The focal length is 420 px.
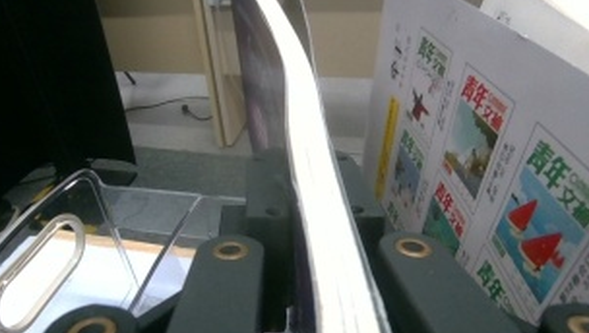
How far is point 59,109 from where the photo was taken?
4.261 feet

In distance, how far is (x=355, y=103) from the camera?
205.7 cm

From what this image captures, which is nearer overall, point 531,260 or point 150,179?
point 531,260

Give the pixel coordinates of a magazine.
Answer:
[312, 211]

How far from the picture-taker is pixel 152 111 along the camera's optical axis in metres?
2.065

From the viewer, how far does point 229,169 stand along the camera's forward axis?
1635 mm

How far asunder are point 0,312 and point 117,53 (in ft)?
5.232

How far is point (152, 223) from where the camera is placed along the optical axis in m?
0.288

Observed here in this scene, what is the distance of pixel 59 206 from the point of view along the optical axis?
0.253m

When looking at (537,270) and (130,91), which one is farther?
(130,91)

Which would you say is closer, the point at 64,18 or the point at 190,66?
the point at 64,18

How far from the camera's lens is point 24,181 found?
1.479 meters

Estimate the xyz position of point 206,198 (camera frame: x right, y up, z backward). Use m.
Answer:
(-0.059, -0.021, -0.276)

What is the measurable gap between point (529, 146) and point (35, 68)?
1.407 meters

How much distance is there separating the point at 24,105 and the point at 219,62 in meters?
0.685

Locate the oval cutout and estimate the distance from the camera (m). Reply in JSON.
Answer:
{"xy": [30, 273], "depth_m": 0.237}

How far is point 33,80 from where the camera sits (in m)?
1.196

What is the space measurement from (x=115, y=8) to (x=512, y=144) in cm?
167.1

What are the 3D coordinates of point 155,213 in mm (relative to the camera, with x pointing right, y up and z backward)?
(-96, -33, -285)
